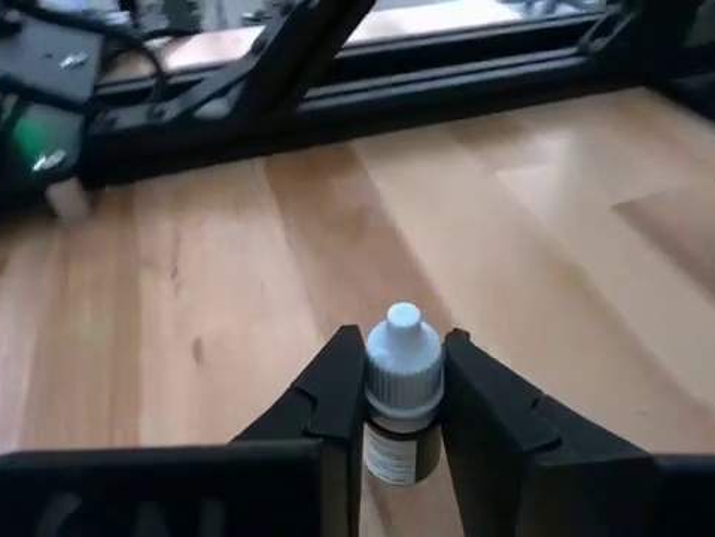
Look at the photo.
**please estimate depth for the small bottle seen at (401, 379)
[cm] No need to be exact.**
9 centimeters

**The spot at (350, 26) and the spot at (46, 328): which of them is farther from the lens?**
the spot at (350, 26)

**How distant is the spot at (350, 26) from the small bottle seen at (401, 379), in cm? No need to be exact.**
18 centimeters

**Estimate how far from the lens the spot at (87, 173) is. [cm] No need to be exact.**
21 centimeters

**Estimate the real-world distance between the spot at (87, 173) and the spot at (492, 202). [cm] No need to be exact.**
18 centimeters

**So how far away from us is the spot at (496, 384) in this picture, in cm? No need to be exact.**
8 centimeters

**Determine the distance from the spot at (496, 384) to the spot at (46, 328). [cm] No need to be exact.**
15 centimeters

